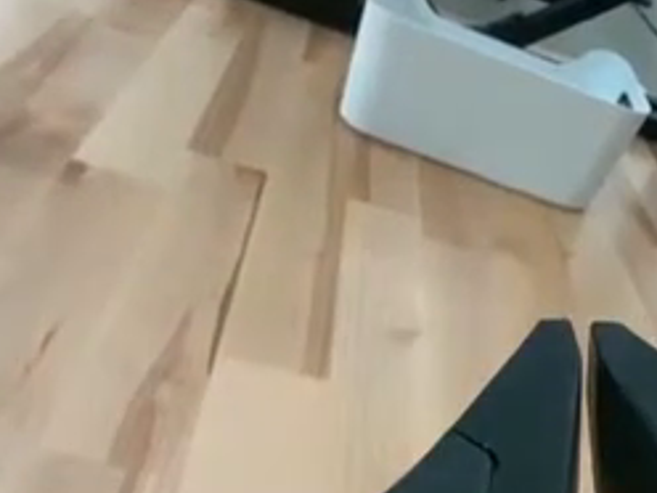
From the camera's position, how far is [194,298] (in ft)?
1.22

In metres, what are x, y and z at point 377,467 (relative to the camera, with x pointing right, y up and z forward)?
(0.019, -0.080, 0.320)

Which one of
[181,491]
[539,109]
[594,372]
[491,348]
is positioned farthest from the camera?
[539,109]

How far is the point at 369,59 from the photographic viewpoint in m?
0.53

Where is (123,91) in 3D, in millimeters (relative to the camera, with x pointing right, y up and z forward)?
(-111, 87, 507)

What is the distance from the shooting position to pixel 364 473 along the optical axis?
0.32 meters

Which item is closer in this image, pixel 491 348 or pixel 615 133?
pixel 491 348

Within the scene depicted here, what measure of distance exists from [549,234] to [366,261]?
0.471ft

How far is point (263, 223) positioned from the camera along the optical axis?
43.5 centimetres

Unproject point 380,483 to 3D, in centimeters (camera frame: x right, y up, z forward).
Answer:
(2.0, -8.4, 31.3)

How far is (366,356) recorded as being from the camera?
371mm

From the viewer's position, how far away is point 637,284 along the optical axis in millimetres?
496

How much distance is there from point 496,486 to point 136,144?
0.42 meters

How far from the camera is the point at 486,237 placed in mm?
493

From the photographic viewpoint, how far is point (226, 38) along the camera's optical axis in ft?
2.04

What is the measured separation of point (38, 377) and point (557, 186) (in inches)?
13.69

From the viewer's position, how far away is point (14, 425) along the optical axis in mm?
294

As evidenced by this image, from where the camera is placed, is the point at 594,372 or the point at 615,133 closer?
the point at 594,372

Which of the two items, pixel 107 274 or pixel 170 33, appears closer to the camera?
pixel 107 274

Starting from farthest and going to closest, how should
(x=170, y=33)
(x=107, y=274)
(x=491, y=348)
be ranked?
(x=170, y=33), (x=491, y=348), (x=107, y=274)

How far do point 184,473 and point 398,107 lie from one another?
0.992 feet

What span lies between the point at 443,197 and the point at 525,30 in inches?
10.51

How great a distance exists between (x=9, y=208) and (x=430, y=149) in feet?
0.84
